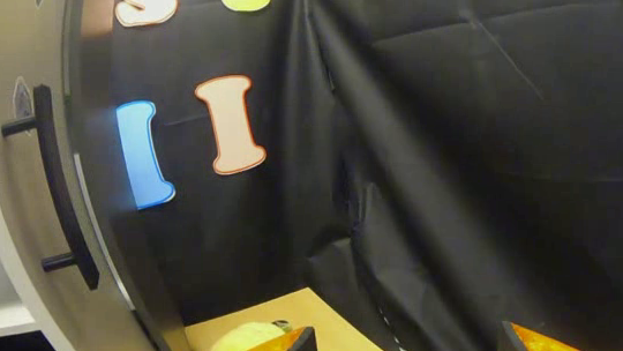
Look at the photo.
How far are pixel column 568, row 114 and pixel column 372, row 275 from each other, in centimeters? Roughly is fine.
76 cm

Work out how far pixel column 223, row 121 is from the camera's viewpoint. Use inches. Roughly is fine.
40 in

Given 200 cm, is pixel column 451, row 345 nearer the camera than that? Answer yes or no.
yes

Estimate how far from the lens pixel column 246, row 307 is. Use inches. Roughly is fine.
42 in

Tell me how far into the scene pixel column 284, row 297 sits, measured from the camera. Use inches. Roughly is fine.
38 in

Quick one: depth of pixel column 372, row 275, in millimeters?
1053 mm

